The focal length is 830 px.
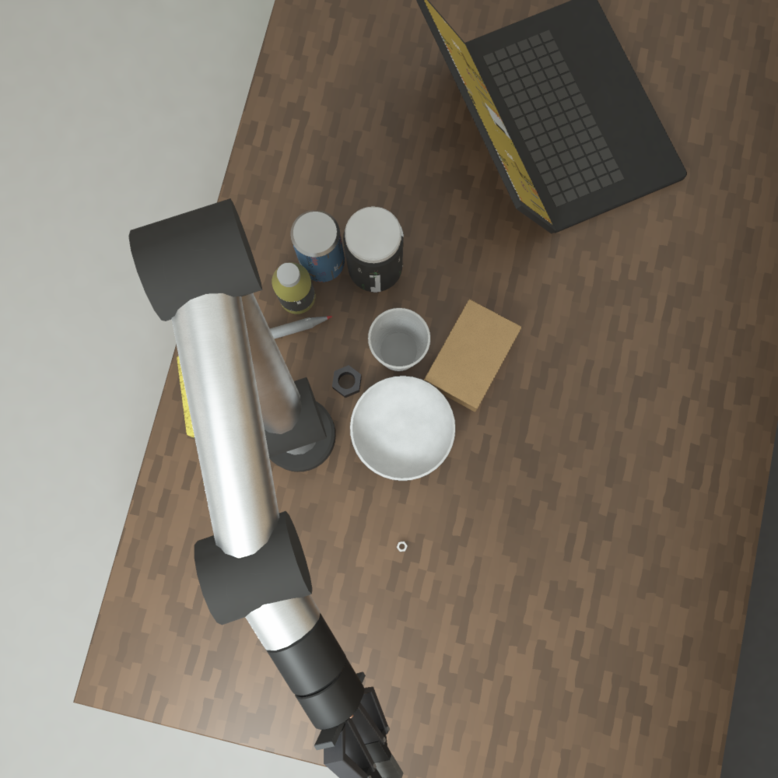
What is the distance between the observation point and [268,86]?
1.27 m

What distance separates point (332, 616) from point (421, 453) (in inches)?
10.06

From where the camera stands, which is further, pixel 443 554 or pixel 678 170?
pixel 678 170

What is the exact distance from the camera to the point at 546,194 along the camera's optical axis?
4.026 feet

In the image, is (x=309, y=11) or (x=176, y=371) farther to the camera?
(x=309, y=11)

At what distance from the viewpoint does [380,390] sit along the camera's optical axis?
1.17m

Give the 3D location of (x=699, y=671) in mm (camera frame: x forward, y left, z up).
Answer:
(1125, -421, -382)

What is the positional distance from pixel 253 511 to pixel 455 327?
21.12 inches

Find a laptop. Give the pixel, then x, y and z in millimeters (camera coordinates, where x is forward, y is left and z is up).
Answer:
(560, 113), at (1249, -258, 415)

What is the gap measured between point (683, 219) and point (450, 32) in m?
0.43

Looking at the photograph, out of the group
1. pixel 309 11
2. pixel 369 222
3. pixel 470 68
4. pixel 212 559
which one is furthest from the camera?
pixel 309 11

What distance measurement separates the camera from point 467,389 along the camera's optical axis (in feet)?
3.80

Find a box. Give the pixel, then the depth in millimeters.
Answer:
(472, 355), 1165 millimeters

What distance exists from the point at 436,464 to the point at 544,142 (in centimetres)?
51.1

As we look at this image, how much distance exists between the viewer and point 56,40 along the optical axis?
202.9cm

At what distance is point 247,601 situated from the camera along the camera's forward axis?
727 millimetres

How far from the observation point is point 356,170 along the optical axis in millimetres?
1247

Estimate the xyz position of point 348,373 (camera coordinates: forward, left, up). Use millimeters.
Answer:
(1182, 57, 23)

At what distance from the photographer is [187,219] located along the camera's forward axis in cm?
66.3
